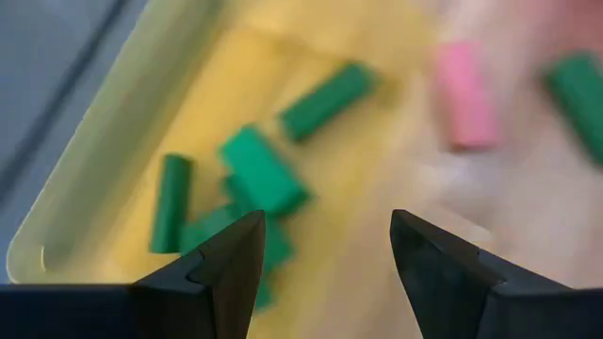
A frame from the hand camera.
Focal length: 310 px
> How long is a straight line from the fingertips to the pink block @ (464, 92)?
0.151 m
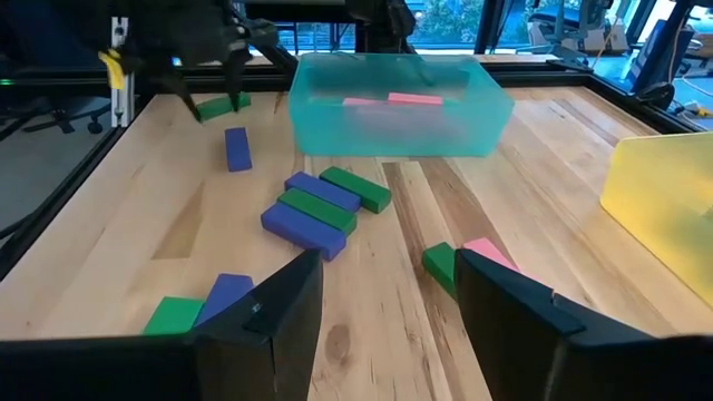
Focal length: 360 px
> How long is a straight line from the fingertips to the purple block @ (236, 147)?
0.352 m
